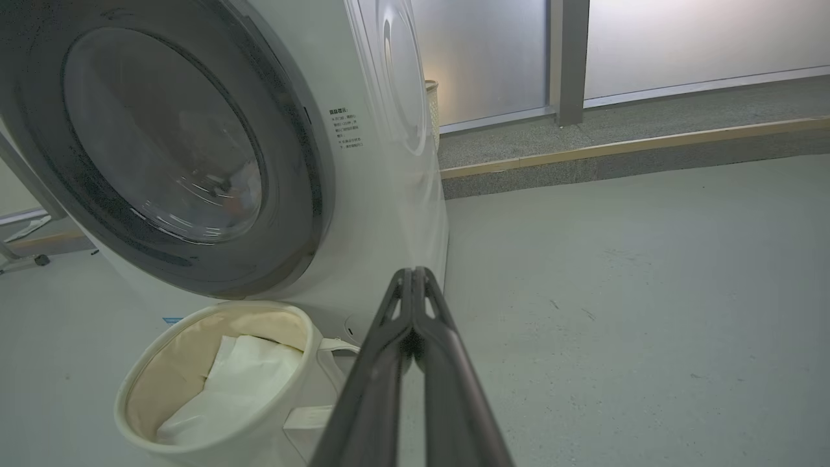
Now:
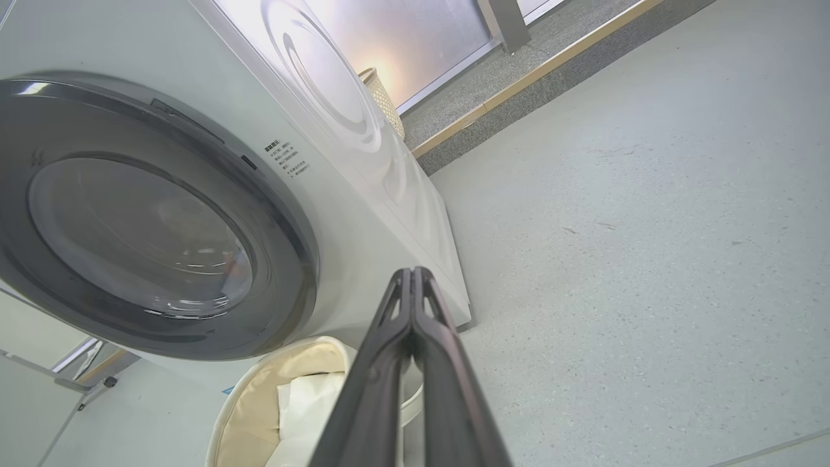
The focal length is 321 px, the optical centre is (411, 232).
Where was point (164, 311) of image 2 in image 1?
[150, 217]
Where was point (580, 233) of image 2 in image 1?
[561, 310]
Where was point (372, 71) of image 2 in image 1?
[434, 84]
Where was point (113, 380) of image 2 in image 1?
[45, 259]
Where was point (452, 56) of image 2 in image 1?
[506, 104]
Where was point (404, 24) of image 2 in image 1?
[478, 57]
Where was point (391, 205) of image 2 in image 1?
[411, 212]
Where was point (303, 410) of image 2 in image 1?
[240, 369]
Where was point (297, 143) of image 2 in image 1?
[362, 119]
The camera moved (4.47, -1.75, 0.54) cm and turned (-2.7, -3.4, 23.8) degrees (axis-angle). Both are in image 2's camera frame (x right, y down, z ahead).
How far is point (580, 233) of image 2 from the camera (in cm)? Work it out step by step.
In image 1: (561, 310)
Lens distortion: small
With the camera's turn undone = (561, 310) rotated by (2.7, 3.4, -23.8) degrees = (600, 224)
Disparity in x = 600 - 580 = 20 px
Pixels from centre = 600 - 411 = 189 px
Depth = (focal length · move right - pixels from centre · move ahead) / disparity = (321 · 4.47 - 189 · 0.54) / 20 = (1434.87 - 102.06) / 20 = 1332.81 / 20 = 66.6 cm
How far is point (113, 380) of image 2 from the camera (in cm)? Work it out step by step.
In image 1: (45, 259)
Lens distortion: too large to triangulate
Estimated depth ≈ 168.5 cm
